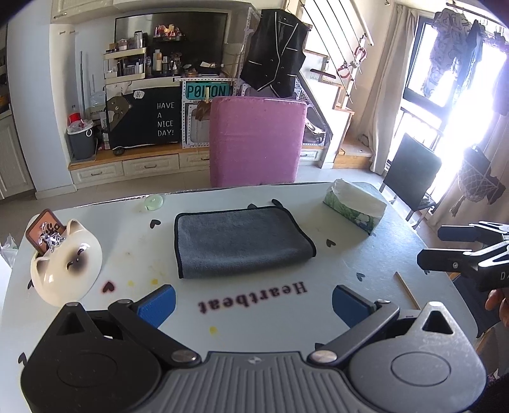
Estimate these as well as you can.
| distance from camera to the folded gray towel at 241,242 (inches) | 20.8 |
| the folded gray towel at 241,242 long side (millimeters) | 300 |
